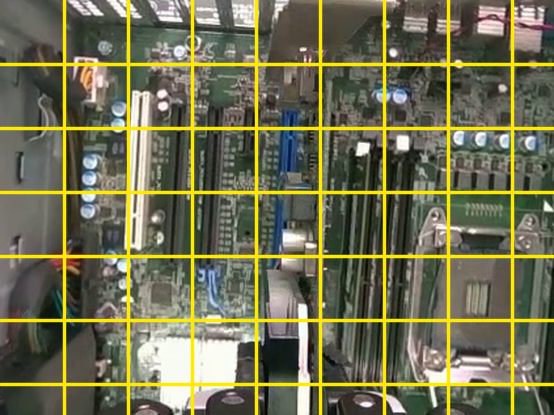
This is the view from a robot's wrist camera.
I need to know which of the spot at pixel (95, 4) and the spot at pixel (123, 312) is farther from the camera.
The spot at pixel (123, 312).
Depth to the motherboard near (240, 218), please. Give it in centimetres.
About 29.5 cm.
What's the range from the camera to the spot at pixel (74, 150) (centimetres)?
About 28.3 cm.
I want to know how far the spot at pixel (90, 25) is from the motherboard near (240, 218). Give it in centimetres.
About 13.7 cm.
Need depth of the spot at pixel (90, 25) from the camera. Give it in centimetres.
About 28.4 cm.
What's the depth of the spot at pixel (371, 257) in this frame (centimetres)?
About 29.9 cm.
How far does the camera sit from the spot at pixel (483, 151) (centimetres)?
About 29.8 cm.
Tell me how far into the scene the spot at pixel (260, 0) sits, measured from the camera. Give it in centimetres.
About 23.7 cm.
